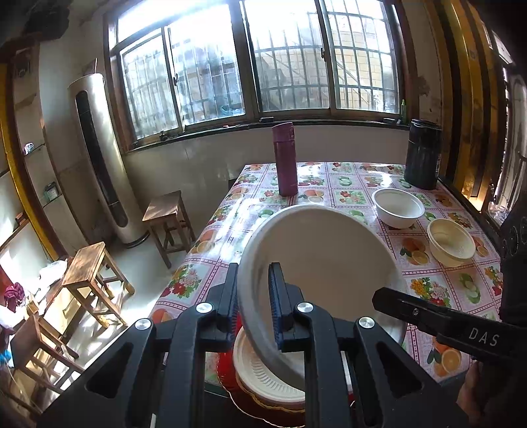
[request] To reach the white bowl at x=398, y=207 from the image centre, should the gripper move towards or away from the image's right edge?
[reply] Towards
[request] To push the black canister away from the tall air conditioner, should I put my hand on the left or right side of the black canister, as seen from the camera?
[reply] Left
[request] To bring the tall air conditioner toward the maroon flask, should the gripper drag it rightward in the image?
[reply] Yes
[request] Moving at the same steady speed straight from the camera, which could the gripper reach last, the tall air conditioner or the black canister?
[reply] The tall air conditioner
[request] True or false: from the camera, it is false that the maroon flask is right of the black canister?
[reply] True
